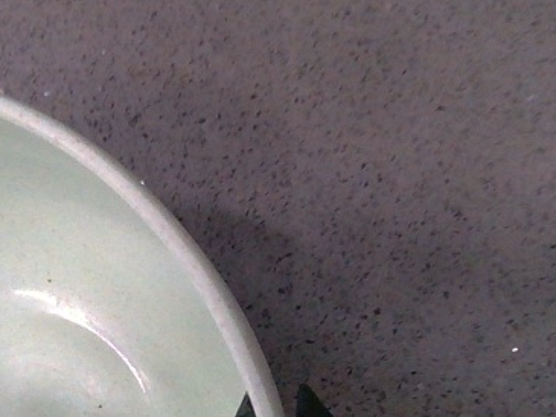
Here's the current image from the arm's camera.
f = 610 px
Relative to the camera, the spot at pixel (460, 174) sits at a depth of 25.0 cm.
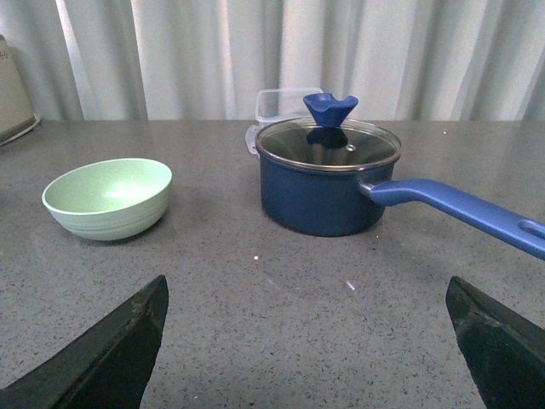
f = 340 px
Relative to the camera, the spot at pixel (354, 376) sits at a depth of 24.1 cm.
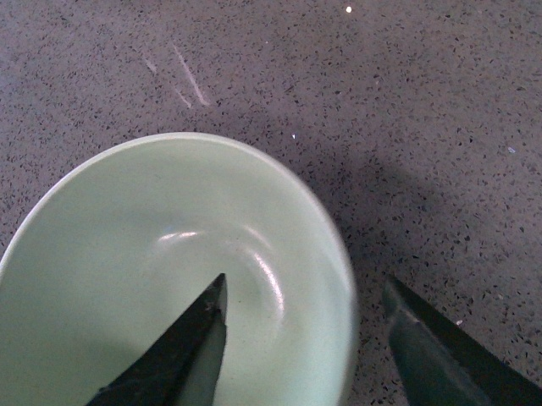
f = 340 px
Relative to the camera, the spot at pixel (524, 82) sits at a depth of 18.2 cm.
